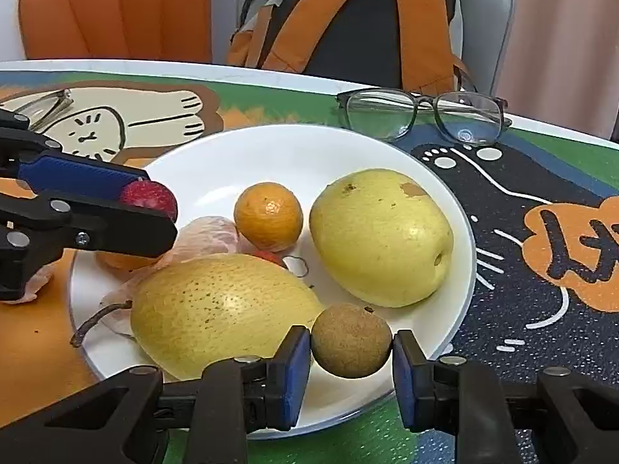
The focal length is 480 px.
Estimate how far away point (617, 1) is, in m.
1.12
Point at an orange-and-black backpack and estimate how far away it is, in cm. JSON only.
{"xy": [360, 17], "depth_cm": 62.5}
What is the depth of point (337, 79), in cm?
61.2
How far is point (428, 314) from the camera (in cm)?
20.9
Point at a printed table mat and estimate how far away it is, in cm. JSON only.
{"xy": [618, 313], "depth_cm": 24.1}
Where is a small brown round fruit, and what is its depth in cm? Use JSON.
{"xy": [352, 341], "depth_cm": 13.4}
